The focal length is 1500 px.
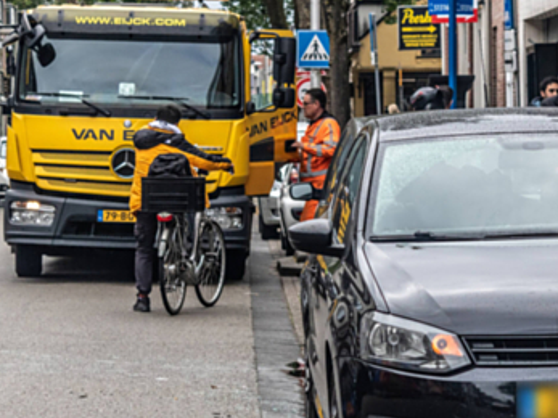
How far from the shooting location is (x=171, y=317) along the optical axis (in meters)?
12.4

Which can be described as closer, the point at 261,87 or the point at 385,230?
the point at 385,230

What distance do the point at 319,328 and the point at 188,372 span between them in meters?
3.10

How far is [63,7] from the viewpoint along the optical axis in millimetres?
15823

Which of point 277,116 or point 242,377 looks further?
point 277,116

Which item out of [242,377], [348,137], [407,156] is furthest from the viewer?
[242,377]

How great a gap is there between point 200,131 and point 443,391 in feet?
33.7

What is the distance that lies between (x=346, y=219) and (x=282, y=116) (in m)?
11.0

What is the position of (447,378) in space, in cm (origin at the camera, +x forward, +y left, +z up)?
(506, -57, -57)

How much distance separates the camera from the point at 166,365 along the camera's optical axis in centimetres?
966

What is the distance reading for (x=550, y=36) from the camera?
28.5m

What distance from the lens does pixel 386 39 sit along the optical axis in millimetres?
64466

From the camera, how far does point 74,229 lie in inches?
592

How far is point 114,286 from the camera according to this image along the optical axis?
587 inches

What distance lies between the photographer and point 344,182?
275 inches

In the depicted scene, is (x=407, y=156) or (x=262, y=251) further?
(x=262, y=251)

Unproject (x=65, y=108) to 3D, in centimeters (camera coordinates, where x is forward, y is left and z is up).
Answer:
(1518, 213, 100)

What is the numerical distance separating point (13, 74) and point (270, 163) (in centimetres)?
285

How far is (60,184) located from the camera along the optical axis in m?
15.1

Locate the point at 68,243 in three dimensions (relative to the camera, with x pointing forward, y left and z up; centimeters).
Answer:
(1499, 208, -34)

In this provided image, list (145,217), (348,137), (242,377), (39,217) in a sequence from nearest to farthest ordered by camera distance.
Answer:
(348,137), (242,377), (145,217), (39,217)

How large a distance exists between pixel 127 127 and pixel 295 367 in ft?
19.2

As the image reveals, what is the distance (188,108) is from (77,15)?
1.65m
